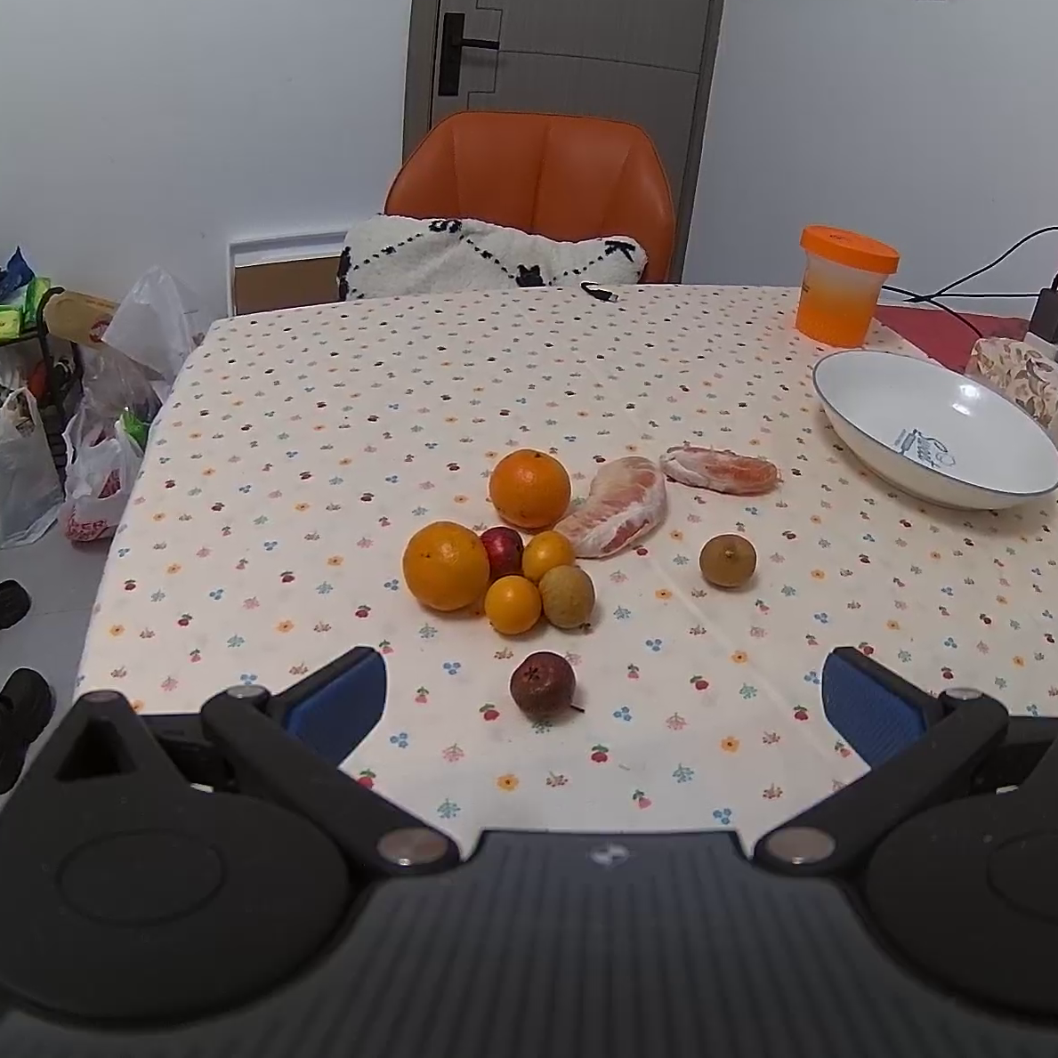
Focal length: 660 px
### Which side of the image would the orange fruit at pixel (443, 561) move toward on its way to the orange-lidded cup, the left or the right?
right

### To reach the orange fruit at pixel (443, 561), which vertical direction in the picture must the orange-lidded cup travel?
down

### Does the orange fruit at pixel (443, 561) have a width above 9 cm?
no

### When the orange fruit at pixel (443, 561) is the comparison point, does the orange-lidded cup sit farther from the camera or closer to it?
farther

